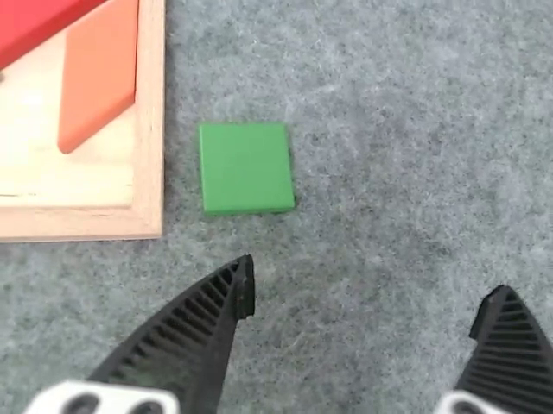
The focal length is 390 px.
- The green square near x=245, y=166 is how far from the camera?
- The scene depth at the green square near x=245, y=166 is 15.5 centimetres.
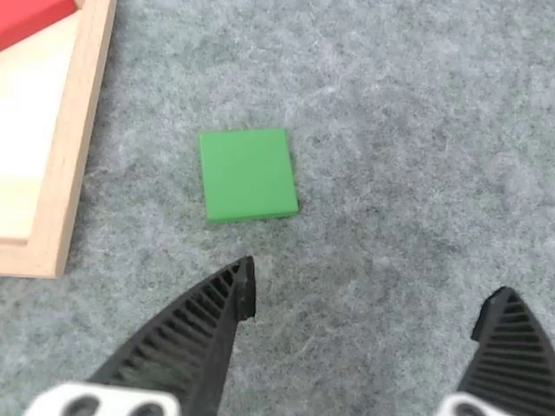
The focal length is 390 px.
- The green square near x=249, y=173 is how far from the camera?
- The scene depth at the green square near x=249, y=173 is 15.6 centimetres.
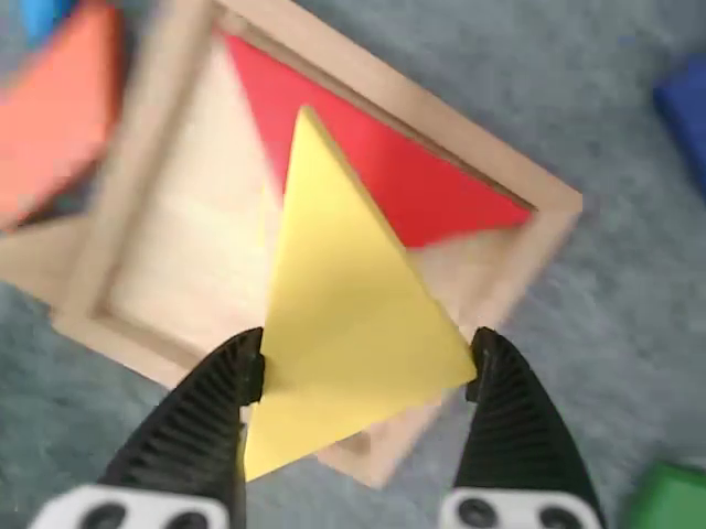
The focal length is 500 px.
- The yellow triangle near x=341, y=320 is how far from the camera?
- The scene depth at the yellow triangle near x=341, y=320 is 11.3 centimetres.
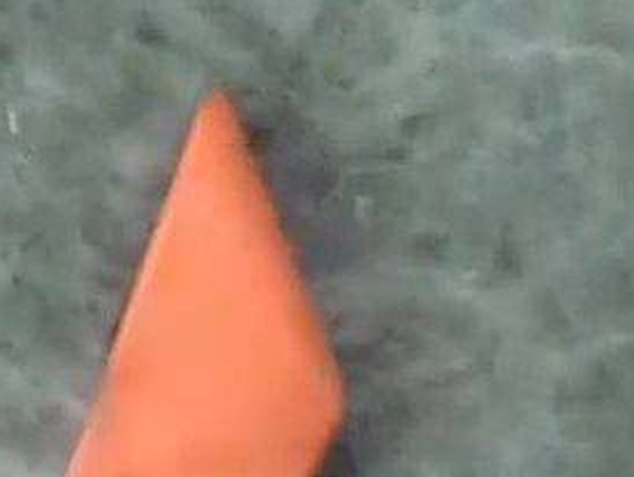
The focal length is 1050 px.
- Point x=318, y=244 is how far from the camera?
- The scene depth at point x=318, y=244 is 11.0 centimetres.
